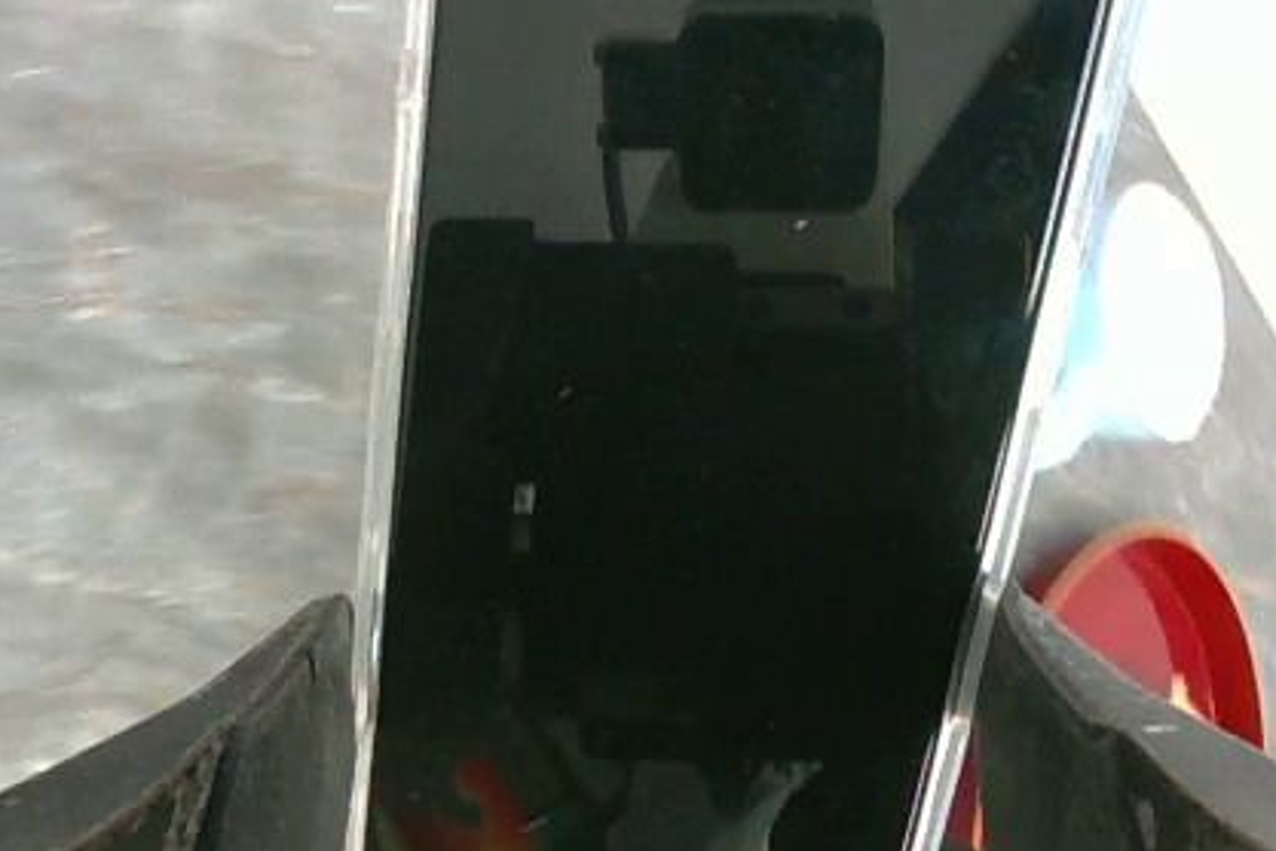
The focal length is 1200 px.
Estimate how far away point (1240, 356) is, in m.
0.730
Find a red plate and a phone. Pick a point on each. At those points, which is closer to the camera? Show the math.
Red plate: pixel (1142, 595), depth ≈ 63.5 cm
Phone: pixel (775, 4), depth ≈ 11.8 cm
Depths: 11.8 < 63.5
Closer to the camera: phone
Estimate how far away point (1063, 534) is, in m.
0.581
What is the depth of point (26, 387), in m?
0.268
